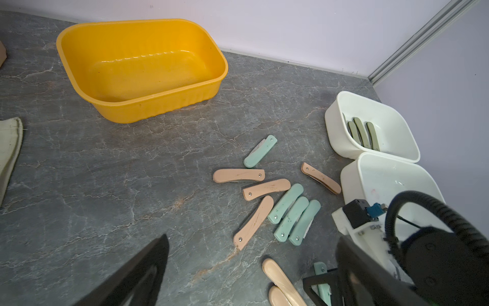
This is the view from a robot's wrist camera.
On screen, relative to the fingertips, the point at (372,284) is lower.
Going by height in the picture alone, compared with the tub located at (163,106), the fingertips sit lower.
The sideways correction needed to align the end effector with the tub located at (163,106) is 14 cm to the left.
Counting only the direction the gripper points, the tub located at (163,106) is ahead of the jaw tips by 24 cm.
